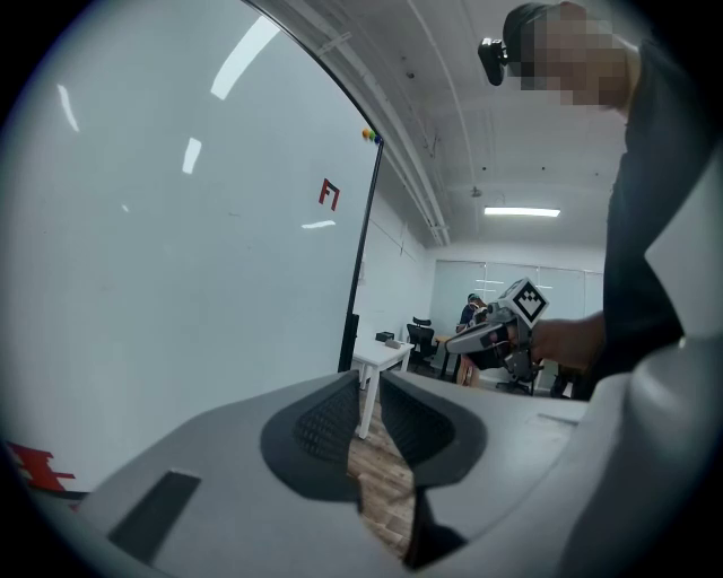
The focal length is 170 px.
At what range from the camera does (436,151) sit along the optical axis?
6.679 feet

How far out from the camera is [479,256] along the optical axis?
3123 millimetres

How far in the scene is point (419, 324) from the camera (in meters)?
2.960

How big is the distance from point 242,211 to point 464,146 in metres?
3.120

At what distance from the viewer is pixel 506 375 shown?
241.2cm

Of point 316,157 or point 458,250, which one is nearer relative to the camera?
point 316,157

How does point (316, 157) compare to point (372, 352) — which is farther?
point (372, 352)

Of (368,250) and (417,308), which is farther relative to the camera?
(417,308)

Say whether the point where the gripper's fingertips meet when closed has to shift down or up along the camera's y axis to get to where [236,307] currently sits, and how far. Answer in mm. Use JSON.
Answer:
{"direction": "up", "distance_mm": 25}

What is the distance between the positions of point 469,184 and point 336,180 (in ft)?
10.940

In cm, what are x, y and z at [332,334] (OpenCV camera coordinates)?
(-7.1, 11.1, 38.8)

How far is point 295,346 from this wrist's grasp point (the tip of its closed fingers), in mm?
242

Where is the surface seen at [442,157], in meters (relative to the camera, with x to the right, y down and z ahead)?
(1.278, -2.106, 2.219)

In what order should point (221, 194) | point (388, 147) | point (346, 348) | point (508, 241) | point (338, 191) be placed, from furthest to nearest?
point (508, 241) > point (388, 147) > point (346, 348) > point (338, 191) > point (221, 194)

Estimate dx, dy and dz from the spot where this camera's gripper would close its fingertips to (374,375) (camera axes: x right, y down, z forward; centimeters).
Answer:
(8.2, 64.0, 114.6)

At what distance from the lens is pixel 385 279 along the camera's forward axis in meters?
2.372

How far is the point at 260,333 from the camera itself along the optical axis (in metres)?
0.242

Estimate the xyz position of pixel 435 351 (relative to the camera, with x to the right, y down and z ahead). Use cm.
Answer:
(135.7, 120.4, 295.1)

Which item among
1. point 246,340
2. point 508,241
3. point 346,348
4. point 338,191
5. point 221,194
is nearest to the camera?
point 221,194

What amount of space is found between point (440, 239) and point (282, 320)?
3616mm

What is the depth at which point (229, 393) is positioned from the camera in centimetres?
19.7

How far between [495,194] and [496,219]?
0.616m

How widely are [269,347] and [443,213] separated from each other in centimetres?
365.7

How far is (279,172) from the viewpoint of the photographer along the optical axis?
232 millimetres

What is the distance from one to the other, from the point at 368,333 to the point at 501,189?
11.408ft

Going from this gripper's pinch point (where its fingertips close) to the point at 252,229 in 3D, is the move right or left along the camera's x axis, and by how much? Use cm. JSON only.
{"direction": "left", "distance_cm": 16.8}

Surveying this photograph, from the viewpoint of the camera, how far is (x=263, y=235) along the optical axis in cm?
23.2
